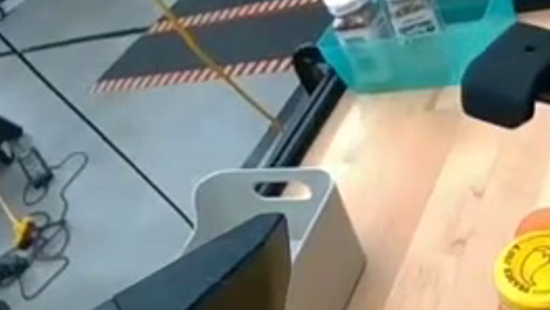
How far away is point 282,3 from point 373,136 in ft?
8.927

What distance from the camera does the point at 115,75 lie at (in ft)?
11.576

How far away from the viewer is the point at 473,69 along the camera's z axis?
29.8cm

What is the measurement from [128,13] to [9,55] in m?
0.951

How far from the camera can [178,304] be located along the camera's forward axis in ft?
0.252

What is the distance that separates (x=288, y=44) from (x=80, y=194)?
1.011m

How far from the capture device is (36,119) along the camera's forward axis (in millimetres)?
3566

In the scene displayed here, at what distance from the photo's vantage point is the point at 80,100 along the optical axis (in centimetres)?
349.8

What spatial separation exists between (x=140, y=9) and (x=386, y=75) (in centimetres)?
364.1

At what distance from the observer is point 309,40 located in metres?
2.856

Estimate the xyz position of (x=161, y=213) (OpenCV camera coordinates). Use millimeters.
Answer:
(-365, 193, 2383)

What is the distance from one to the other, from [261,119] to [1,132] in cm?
134.8

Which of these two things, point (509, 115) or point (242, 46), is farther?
point (242, 46)

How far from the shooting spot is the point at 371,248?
537mm

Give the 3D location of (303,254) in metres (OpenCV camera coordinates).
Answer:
(0.020, 0.066, 0.458)

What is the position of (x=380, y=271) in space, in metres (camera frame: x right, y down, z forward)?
(0.081, 0.089, 0.516)

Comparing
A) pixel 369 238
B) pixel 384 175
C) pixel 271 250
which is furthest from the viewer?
pixel 384 175

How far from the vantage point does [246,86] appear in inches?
110.45

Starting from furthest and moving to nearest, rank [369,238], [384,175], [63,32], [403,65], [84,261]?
[63,32] → [84,261] → [403,65] → [384,175] → [369,238]

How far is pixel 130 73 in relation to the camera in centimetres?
346.7

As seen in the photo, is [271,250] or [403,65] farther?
[403,65]

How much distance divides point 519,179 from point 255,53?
255.4 centimetres

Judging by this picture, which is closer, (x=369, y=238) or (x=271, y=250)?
(x=271, y=250)
